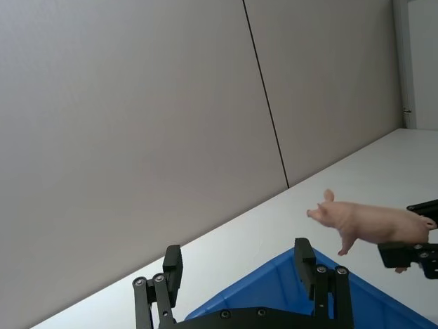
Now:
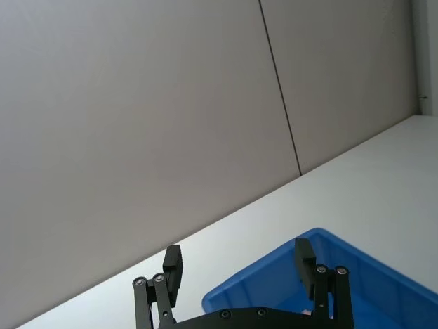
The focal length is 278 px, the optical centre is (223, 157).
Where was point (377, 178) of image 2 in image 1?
[364, 192]
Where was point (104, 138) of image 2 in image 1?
[89, 151]
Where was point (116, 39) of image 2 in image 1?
[102, 51]
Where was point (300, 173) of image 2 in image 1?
[288, 186]
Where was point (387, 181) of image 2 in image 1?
[373, 195]
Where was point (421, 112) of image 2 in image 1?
[406, 126]
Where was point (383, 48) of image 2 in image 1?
[369, 63]
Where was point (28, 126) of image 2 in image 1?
[9, 139]
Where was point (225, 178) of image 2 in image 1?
[213, 191]
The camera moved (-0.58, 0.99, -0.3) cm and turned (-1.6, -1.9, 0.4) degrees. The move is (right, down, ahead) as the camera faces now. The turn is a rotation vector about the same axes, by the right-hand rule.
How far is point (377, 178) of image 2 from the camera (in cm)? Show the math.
In image 1: (364, 192)
Lens distortion: small
With the camera's turn undone = (364, 192) rotated by (1.6, 1.9, -0.4) degrees = (376, 184)
Parallax in y = 184 − 178 = 6 px, too small to triangulate
Depth by eye ≈ 54.6 cm
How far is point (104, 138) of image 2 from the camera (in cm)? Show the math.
In image 1: (89, 151)
Lens distortion: small
With the camera's turn undone = (89, 151) rotated by (1.6, 1.9, -0.4) degrees = (100, 144)
Parallax in y = 144 − 138 = 6 px, too small to triangulate
Depth by eye ≈ 46.4 cm
